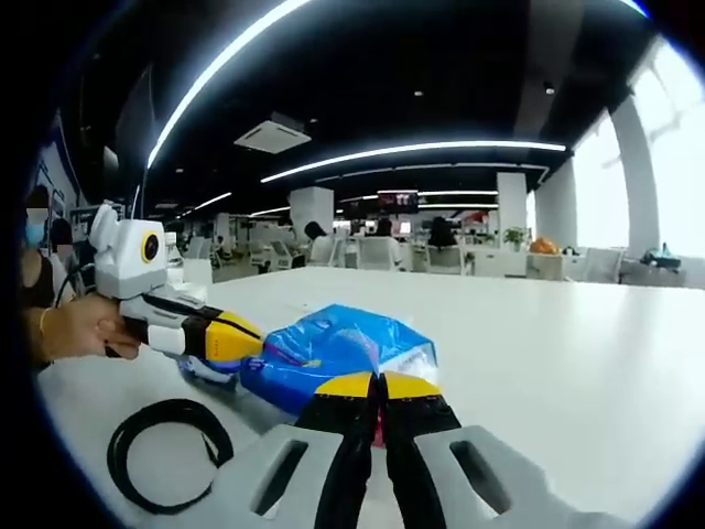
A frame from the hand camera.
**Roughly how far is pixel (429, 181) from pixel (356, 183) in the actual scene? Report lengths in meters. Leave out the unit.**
1.72

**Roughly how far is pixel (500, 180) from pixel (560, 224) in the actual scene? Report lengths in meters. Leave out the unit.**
1.69

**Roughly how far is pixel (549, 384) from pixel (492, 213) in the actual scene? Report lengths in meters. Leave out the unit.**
5.37

